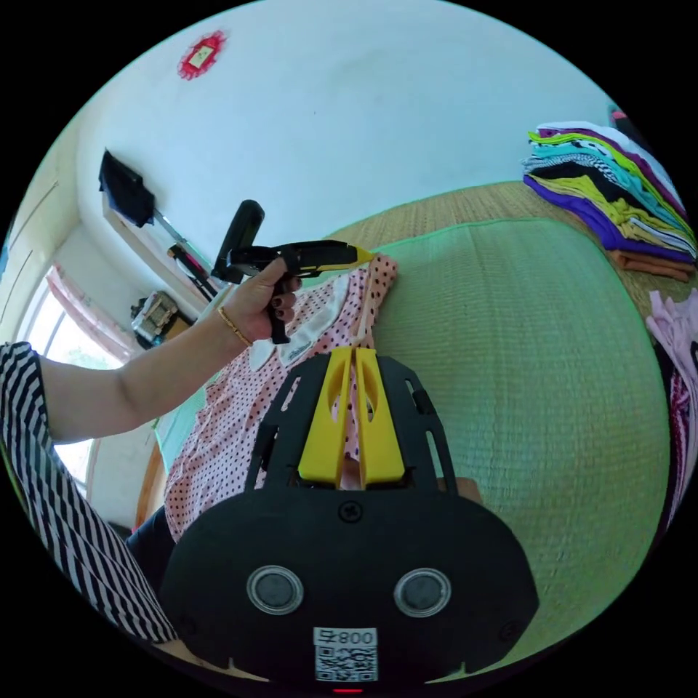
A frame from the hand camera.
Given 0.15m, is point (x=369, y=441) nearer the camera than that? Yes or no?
yes
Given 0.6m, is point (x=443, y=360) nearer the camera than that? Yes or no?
yes
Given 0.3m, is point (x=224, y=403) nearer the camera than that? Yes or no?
no
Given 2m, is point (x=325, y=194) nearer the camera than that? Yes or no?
yes
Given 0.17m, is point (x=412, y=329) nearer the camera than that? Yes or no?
no
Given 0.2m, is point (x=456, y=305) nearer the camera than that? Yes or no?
no
